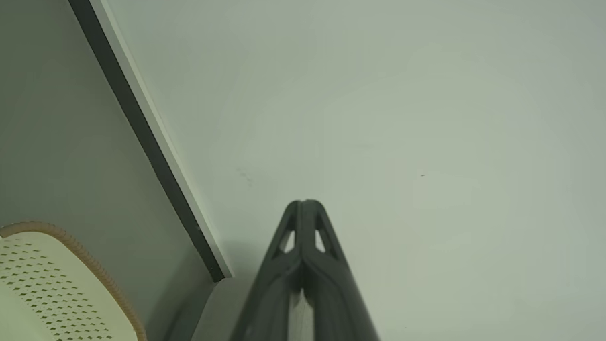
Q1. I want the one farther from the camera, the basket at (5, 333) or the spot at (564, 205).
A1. the spot at (564, 205)

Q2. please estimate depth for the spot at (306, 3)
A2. 532 mm

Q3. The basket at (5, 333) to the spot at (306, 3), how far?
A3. 642 mm

